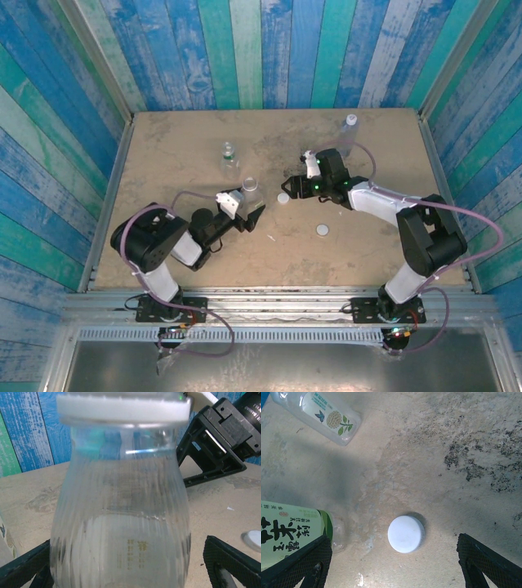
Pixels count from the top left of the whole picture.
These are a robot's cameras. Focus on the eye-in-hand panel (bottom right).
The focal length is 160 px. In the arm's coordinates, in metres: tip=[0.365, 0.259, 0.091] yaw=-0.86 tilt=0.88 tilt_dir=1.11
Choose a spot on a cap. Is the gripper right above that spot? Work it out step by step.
Cap: pixel (405, 533)
Going straight down, the gripper lands at: (428, 542)
Gap right in the image ≈ -0.020 m
Gap up in the image ≈ 0.008 m
Image right, in the arm's axes = (cos(yaw), sin(yaw)) = (cos(-0.86), sin(-0.86)) = (0.652, -0.758)
Image up, in the arm's axes = (-sin(yaw), cos(yaw)) = (0.758, 0.652)
Move = gap right × image right + gap up × image up = -0.020 × (0.652, -0.758) + 0.008 × (0.758, 0.652) = (-0.007, 0.020) m
New position = tip + move = (0.365, 0.259) + (-0.007, 0.020) = (0.358, 0.279) m
Distance to move = √((-0.007)² + 0.020²) = 0.021 m
Lined up (within 0.02 m)? 0.021 ≥ 0.02, so no
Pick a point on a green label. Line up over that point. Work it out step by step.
Green label: pixel (289, 532)
Going straight down, the gripper lands at: (428, 542)
Gap right in the image ≈ -0.108 m
Gap up in the image ≈ 0.008 m
Image right, in the arm's axes = (cos(yaw), sin(yaw)) = (cos(-0.86), sin(-0.86)) = (0.652, -0.758)
Image up, in the arm's axes = (-sin(yaw), cos(yaw)) = (0.758, 0.652)
Move = gap right × image right + gap up × image up = -0.108 × (0.652, -0.758) + 0.008 × (0.758, 0.652) = (-0.064, 0.087) m
New position = tip + move = (0.365, 0.259) + (-0.064, 0.087) = (0.301, 0.346) m
Distance to move = √((-0.064)² + 0.087²) = 0.108 m
Lined up to begin with (within 0.02 m)? 0.108 ≥ 0.02, so no
